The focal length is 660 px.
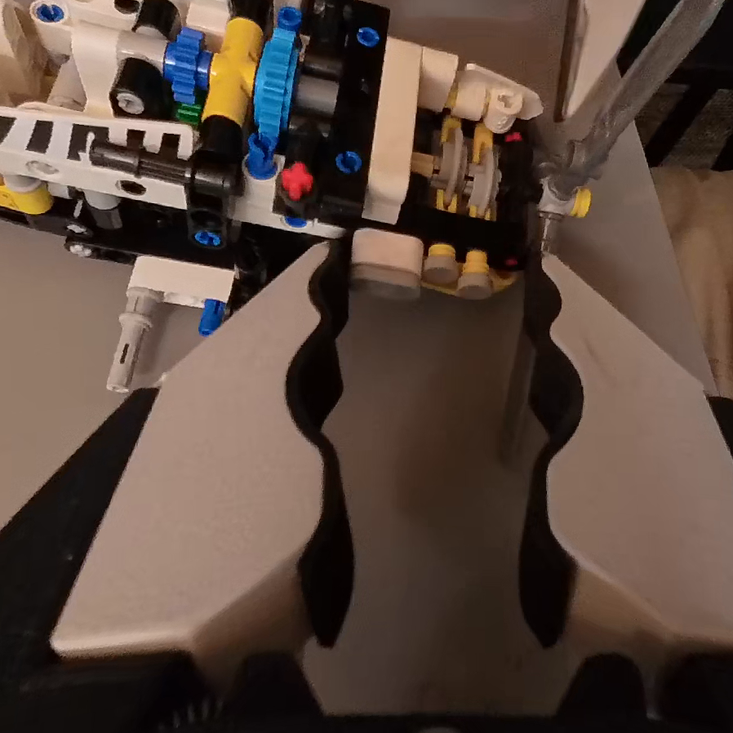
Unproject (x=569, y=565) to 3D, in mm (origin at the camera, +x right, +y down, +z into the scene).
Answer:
(22, 21, 70)

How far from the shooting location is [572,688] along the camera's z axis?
5.9cm

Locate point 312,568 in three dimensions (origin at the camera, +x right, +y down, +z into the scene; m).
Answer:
(-0.005, 0.021, 0.073)

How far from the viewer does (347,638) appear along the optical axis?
151mm

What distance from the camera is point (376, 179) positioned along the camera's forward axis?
0.126 meters

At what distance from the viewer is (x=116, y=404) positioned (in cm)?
16.4

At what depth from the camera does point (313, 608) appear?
0.074 m

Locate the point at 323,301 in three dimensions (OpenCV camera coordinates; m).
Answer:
(-0.006, -0.012, 0.116)

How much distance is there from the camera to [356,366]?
0.172 meters

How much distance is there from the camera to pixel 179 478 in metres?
0.084

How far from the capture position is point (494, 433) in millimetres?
168

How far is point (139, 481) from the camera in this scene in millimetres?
85
